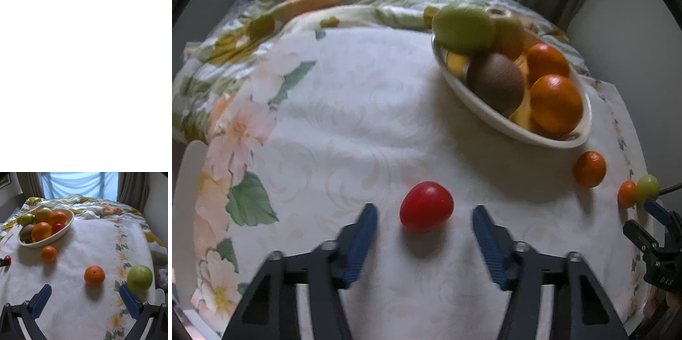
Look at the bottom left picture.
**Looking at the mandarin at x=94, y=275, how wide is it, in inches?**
~1.4 in

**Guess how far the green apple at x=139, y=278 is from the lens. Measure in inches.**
~4.2 in

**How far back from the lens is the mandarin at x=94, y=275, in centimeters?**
~12.8 cm

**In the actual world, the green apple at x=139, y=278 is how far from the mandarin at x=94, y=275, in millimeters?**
~75 mm

